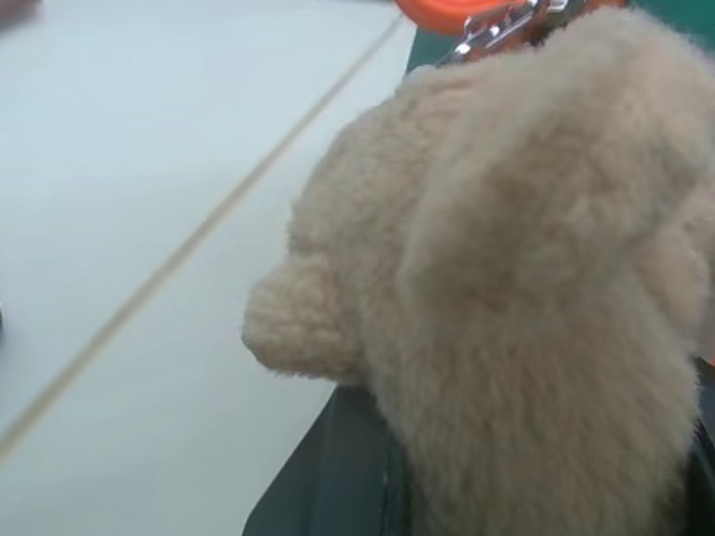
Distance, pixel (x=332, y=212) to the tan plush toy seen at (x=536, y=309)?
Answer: ~2.7 centimeters
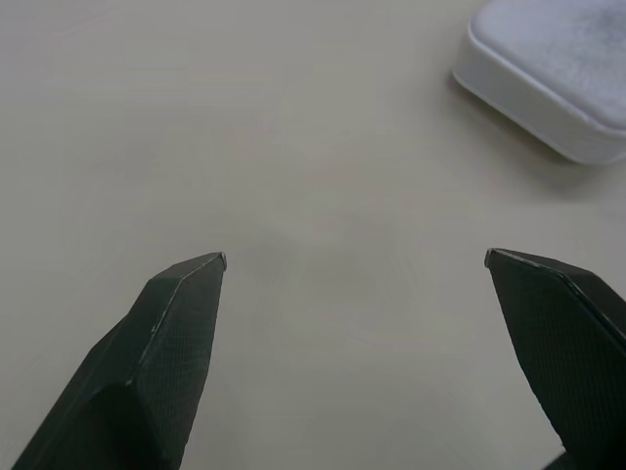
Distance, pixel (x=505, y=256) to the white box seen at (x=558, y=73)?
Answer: ~11.5 centimeters
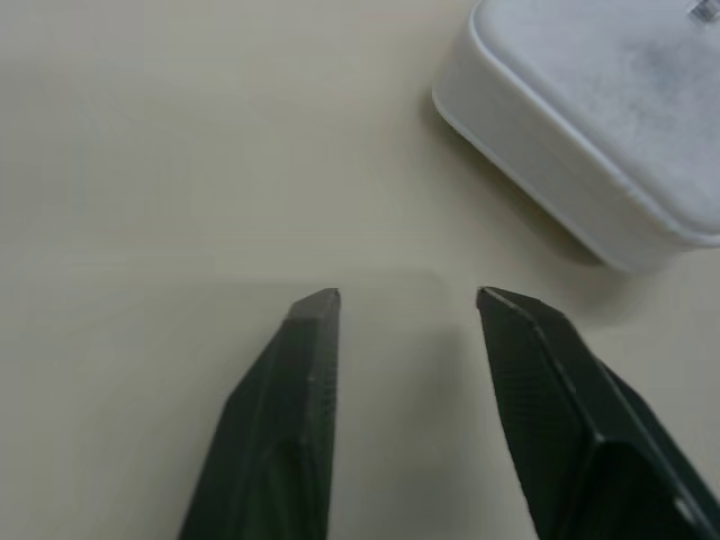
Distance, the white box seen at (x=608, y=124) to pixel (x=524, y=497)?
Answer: ~8.3 centimeters
